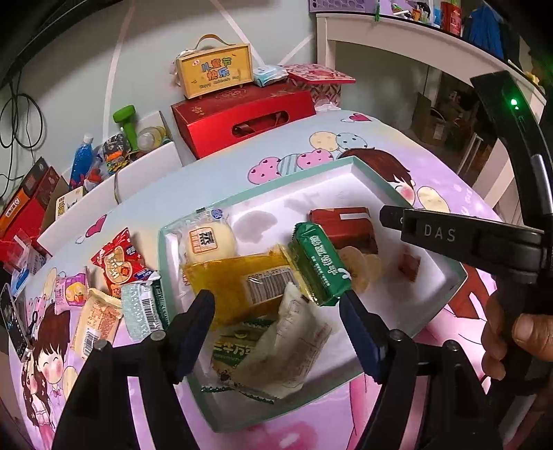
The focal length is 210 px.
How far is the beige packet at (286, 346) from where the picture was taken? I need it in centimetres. Around 14.5 cm.
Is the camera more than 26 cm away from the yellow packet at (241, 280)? No.
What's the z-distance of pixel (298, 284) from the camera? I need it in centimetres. Close to 17.6 cm.
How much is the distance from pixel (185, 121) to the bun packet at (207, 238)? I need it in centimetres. ~34.6 cm
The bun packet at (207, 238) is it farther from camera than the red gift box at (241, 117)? No.
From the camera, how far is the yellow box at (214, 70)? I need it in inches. It's 17.0 in away.
